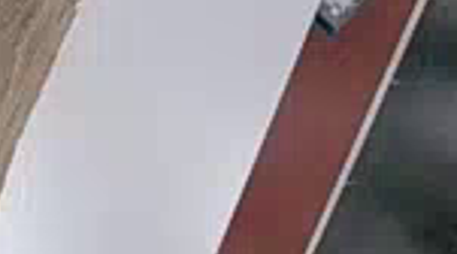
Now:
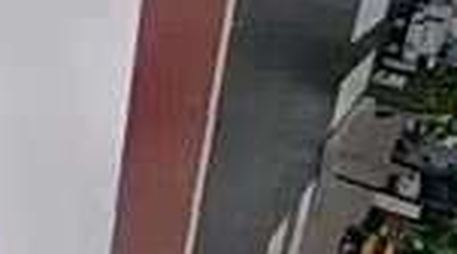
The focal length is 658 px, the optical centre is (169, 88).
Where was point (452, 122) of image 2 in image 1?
out of view
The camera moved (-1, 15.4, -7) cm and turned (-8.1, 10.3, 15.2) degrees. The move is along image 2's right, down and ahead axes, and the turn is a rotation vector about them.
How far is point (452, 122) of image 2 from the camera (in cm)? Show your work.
Same point in image 1: out of view, so can't triangulate
Estimated depth ~ 867.6 cm
